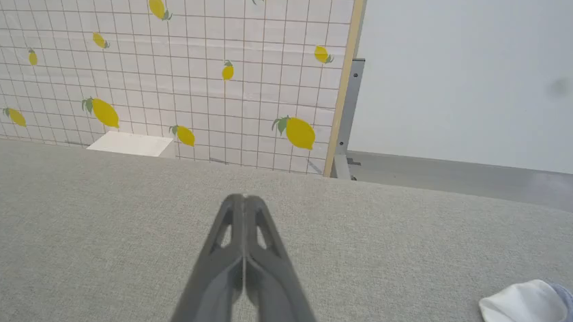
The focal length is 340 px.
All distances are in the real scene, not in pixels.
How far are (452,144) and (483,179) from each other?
0.539 ft

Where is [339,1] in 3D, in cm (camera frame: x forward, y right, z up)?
(79.3, 11.6, 35.7)

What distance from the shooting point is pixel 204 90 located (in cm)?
91.2

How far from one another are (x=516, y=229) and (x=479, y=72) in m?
0.750

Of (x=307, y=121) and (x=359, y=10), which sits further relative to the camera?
(x=307, y=121)

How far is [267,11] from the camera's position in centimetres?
80.9

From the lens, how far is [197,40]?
850mm

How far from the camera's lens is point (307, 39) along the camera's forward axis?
834mm

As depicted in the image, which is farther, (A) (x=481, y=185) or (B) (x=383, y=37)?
(A) (x=481, y=185)

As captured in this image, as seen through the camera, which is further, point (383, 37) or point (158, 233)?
point (383, 37)

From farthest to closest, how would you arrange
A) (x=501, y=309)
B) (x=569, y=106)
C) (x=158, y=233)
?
(x=569, y=106)
(x=158, y=233)
(x=501, y=309)

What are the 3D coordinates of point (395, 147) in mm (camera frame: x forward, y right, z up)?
(1143, 341, 43)

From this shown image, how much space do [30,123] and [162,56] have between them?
1.848 ft

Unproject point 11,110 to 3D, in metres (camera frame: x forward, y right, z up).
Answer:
(0.994, -0.916, 0.174)

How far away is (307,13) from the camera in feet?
2.647

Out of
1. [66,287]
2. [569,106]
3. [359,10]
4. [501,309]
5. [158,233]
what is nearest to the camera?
[66,287]

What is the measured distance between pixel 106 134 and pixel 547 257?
103.5 cm

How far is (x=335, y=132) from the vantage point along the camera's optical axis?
0.939 meters

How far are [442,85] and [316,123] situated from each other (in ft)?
1.291

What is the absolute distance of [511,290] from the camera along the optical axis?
27.7 cm

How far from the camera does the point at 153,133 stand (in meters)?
0.990

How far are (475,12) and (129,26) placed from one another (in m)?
0.894

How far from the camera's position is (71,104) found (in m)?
0.965
